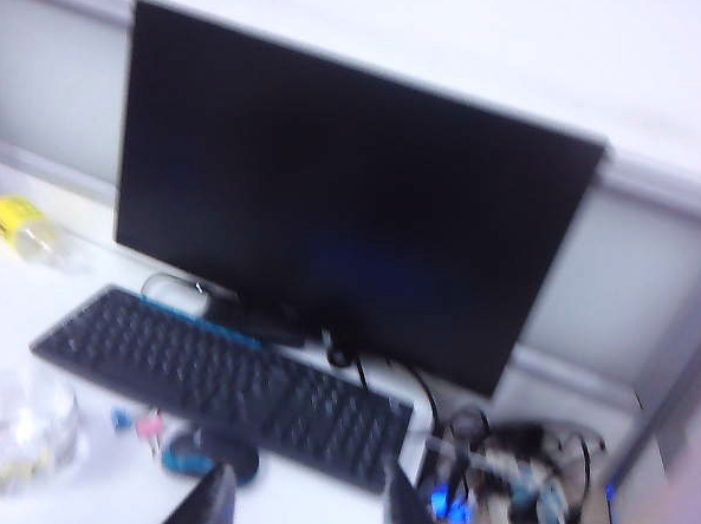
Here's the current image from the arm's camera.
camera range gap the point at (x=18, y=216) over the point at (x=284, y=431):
7.6 inches
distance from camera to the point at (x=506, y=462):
27.1 inches
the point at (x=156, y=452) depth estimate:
22.2 inches
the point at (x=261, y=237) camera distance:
26.1 inches
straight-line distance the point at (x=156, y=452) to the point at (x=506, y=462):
16.6 inches
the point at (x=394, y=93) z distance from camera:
21.2 inches
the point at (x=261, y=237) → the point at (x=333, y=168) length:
5.4 inches
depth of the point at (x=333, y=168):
23.3 inches
